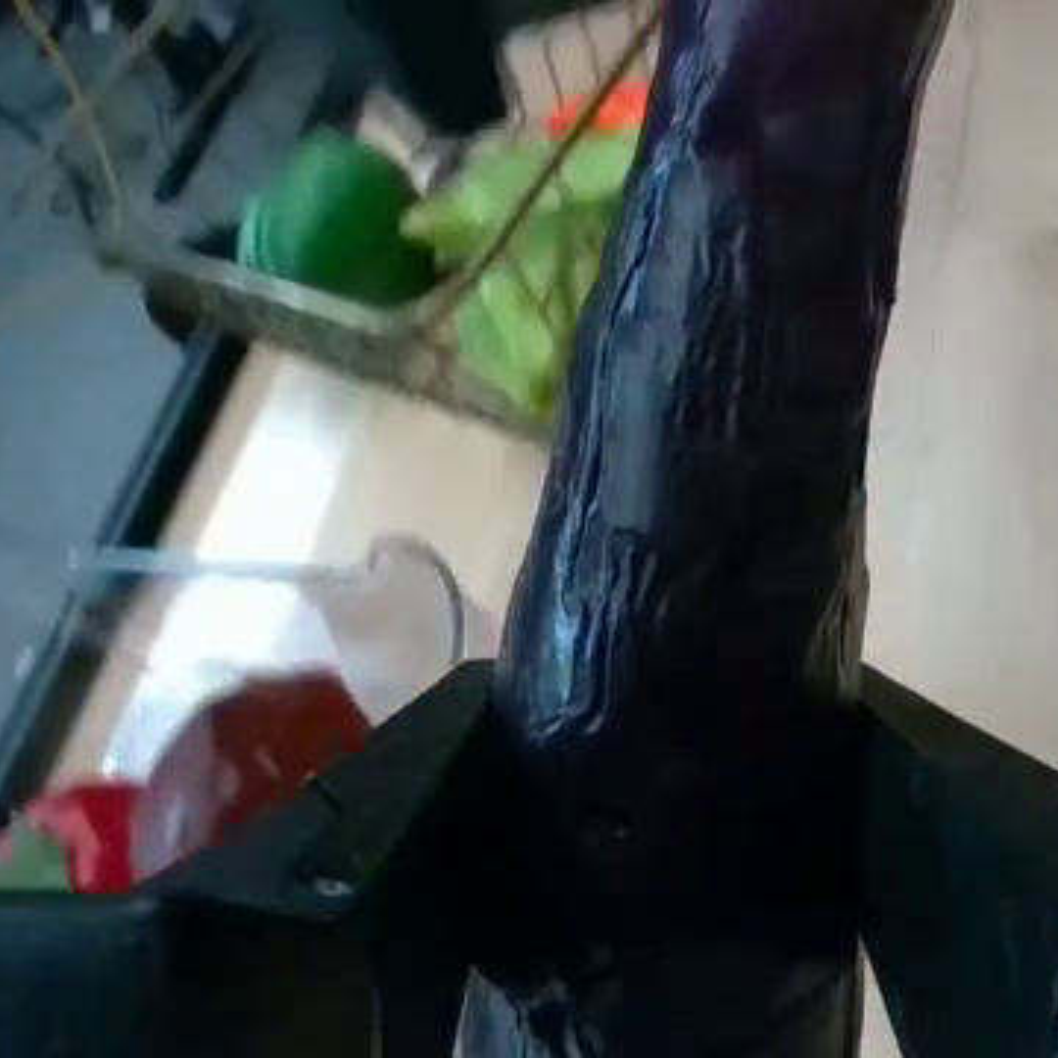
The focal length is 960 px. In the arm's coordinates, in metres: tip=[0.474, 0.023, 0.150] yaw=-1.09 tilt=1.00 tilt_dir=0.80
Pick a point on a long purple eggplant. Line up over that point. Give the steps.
Long purple eggplant: at (709, 442)
Going straight down, the gripper lands at: (673, 703)
Offset right in the image: about 0.018 m
Offset up in the image: about 0.006 m
Image right, in the arm's axes = (cos(yaw), sin(yaw)) = (cos(-1.09), sin(-1.09)) = (0.462, -0.887)
Image up, in the arm's axes = (-sin(yaw), cos(yaw)) = (0.887, 0.462)
Move = offset right * image right + offset up * image up = 0.018 * (0.462, -0.887) + 0.006 * (0.887, 0.462) = (0.014, -0.013) m
New position = tip + move = (0.474, 0.023) + (0.014, -0.013) = (0.488, 0.010) m
Distance to move = sqrt(0.014^2 + (-0.013)^2) = 0.019 m
Already lined up (within 0.02 m)? 0.019 < 0.02, so yes
